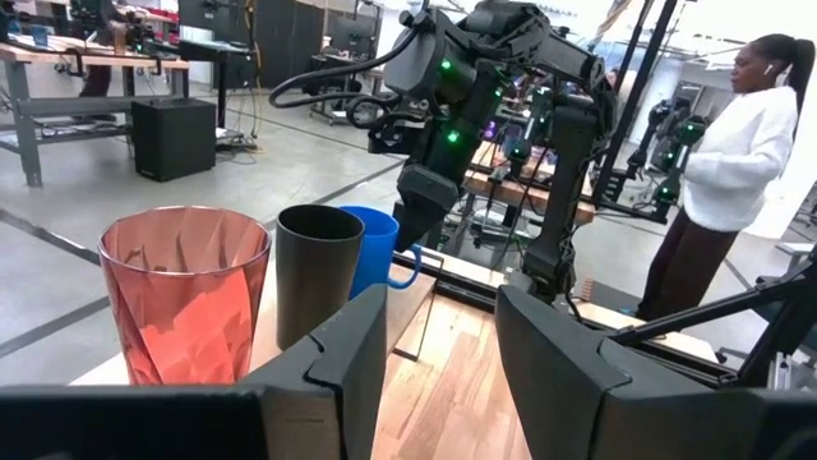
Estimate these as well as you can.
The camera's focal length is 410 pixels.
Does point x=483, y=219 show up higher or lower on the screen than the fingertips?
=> higher
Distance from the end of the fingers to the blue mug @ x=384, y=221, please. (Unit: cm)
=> about 40.7cm
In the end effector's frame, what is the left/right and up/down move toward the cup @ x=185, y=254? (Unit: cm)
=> 16.4cm to the left, 5.4cm down
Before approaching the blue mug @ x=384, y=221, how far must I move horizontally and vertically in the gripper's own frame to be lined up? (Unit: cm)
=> 4.4cm to the left, 10.6cm down
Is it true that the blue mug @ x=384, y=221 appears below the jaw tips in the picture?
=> no
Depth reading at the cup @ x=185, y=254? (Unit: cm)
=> about 28.0cm
